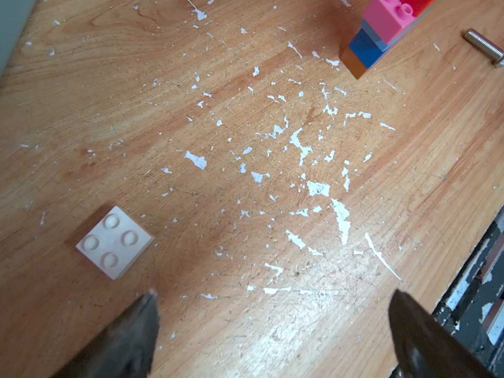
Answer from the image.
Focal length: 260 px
Would the pink brick at (387, 14) be cut away before the middle if you cropped the photo bit by bit from its right side? yes
Which direction, left or right, in the image should the pink brick at (387, 14) be carried to place it onto the white lego brick at (117, 241)? left
